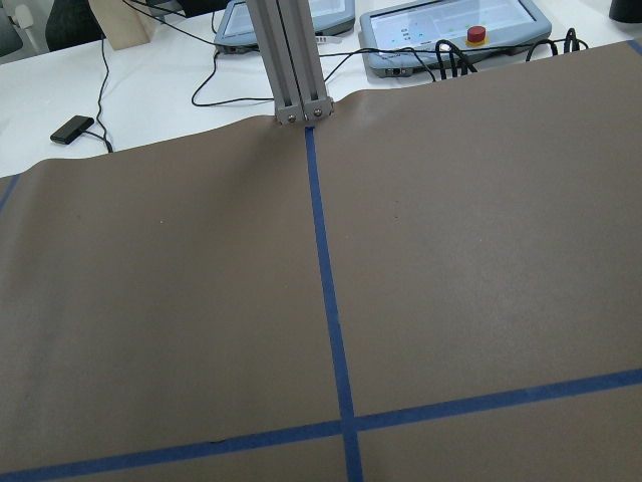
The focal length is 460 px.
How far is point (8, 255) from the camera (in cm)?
51.5
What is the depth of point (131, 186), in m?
0.555
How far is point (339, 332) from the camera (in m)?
0.371
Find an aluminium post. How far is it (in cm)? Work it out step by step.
Position in the image: (292, 60)
Endpoints: (264, 65), (318, 52)
Size in the image = sqrt((318 - 264)**2 + (65 - 52)**2) = 56 px
True size ~ 6.1 cm
Depth = focal length * true size / size in the image = 460 * 6.1 / 56 = 50.1 cm
